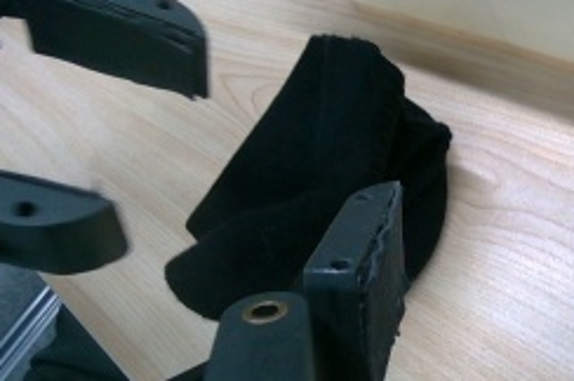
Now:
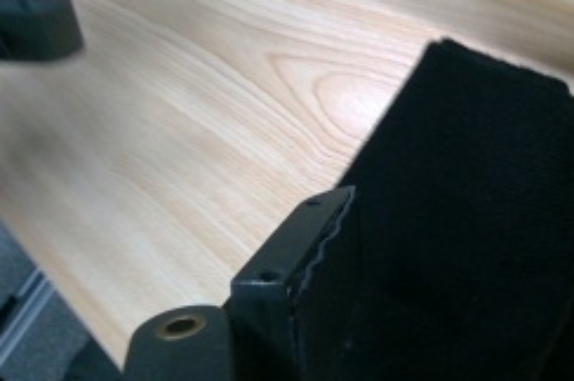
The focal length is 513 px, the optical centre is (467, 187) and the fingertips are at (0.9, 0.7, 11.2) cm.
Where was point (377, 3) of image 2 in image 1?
[304, 34]
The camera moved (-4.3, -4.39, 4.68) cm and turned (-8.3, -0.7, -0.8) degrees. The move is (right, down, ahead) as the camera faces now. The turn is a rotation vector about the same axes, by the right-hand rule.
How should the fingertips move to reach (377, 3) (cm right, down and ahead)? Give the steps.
Match in image 1: (304, 34)
Lens distortion: small
Corrected for the turn = (304, 34) rotated by (8.3, 0.7, 0.8) degrees = (305, -53)
Disparity in x = 305 - 377 = -72 px
Pixels from centre = 305 - 467 = -162 px
Depth = (focal length * move right - pixels from centre * move ahead) / disparity = (513 * (-4.3) - (-162) * 4.68) / (-72) = (-2205.9 - (-758.16)) / (-72) = -1447.74 / (-72) = 20.1 cm
Right of the camera = (x - centre x) * depth / focal length = (377 - 467) * 20.1 / 513 = -3.5 cm
Down from the camera = (y - centre y) * depth / focal length = (3 - 187) * 20.1 / 513 = -7.2 cm
Offset = (right, down, depth) - fingertips = (-3.5, -7.2, 20.1) - (0.9, 0.7, 11.2) = (-4.4, -7.9, 8.9) cm
Between the fingers? no
